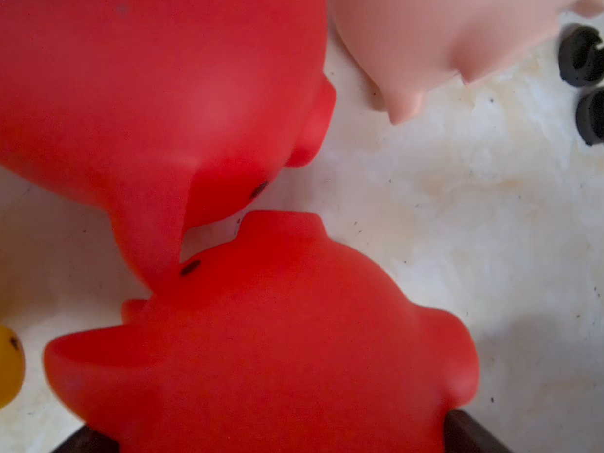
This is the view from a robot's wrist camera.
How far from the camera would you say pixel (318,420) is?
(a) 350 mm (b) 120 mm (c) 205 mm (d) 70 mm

d

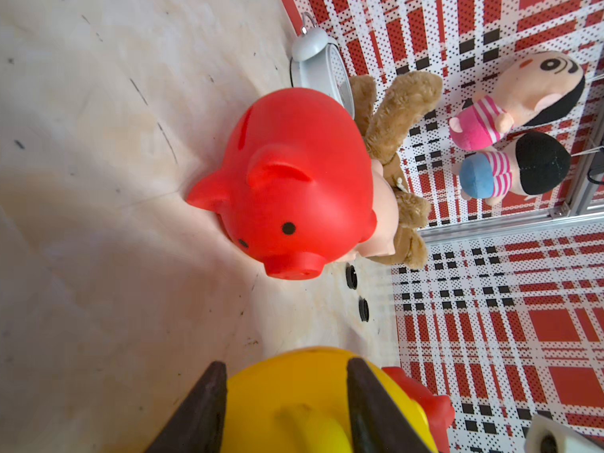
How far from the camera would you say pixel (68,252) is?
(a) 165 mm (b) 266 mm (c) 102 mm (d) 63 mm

c

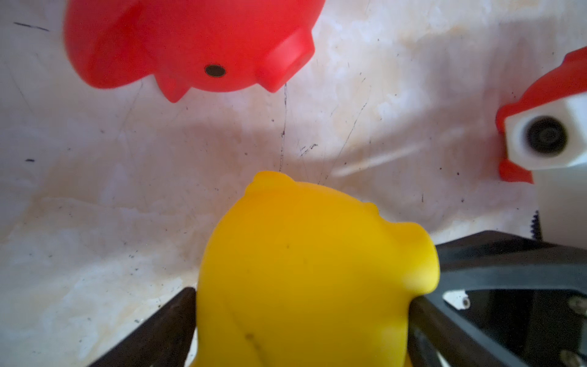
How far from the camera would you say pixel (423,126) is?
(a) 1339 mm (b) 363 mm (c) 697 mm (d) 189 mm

d

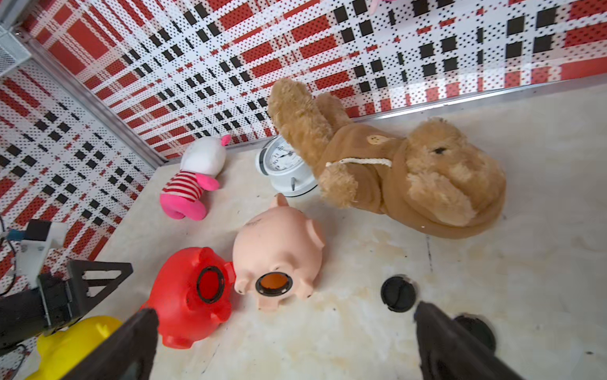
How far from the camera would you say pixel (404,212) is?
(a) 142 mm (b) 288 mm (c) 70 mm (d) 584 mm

b

